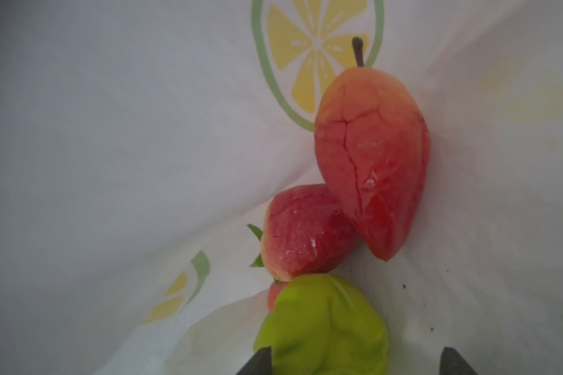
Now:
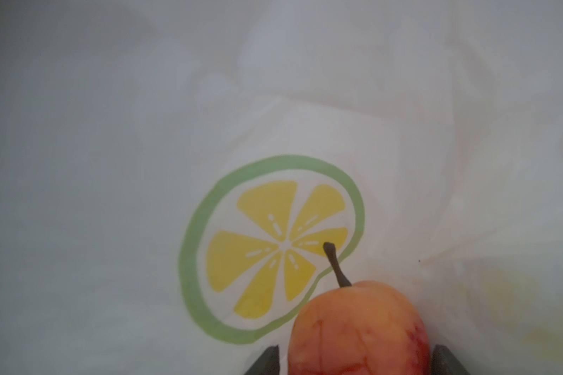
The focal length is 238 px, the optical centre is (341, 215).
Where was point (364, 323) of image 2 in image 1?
moved
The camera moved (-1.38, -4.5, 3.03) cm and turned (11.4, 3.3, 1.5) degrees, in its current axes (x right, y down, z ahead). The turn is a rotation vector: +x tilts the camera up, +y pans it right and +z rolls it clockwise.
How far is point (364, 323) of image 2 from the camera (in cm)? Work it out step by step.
Same point in image 1: it moved, so can't triangulate
Estimated depth ≈ 7.7 cm
